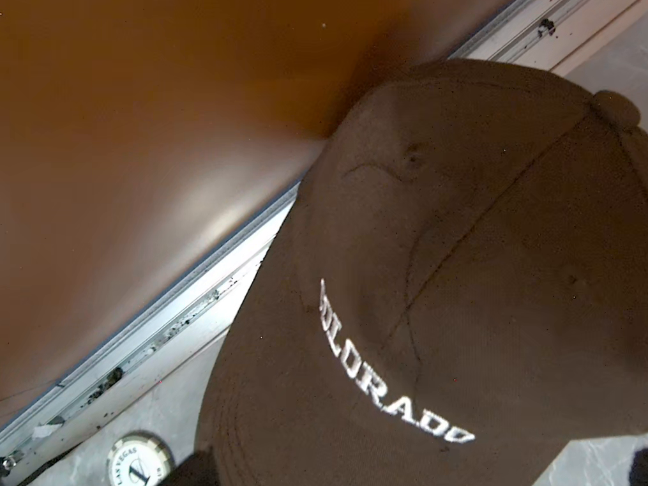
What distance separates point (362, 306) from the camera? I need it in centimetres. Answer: 13.3 cm
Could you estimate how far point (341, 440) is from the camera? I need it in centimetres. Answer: 18.3 cm
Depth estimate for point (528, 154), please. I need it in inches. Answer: 4.4 in
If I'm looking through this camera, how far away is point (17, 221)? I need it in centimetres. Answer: 16.0 cm
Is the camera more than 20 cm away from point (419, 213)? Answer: No
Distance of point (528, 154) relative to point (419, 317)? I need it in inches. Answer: 2.1 in
